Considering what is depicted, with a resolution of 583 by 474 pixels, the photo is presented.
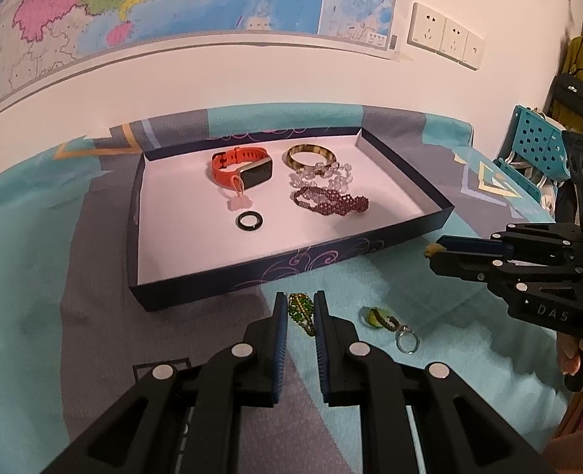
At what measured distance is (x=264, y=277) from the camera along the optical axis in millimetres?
179

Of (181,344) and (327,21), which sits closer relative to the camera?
(181,344)

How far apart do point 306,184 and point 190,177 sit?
12.6 centimetres

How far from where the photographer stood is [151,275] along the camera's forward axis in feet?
0.576

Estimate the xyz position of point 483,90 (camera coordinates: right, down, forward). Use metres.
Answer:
(0.498, -0.380, 0.456)

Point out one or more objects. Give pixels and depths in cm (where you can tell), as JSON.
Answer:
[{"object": "green brooch", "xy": [302, 308], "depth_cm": 12.3}, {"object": "handbag", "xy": [573, 92]}]

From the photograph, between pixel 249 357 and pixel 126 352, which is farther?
pixel 126 352

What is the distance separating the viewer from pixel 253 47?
281 millimetres

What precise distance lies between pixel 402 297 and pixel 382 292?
0.017 meters

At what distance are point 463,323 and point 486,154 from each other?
30.44 inches

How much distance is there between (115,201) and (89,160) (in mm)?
124

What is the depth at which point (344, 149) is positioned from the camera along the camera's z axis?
345 millimetres

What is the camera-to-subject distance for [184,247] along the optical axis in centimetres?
19.9

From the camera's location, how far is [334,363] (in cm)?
7.5

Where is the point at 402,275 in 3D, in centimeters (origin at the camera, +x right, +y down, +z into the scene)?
(9.3, 3.2, 20.3)

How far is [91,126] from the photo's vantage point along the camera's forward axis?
25.7cm

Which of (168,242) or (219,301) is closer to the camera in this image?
(219,301)

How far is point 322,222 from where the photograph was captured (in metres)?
0.237
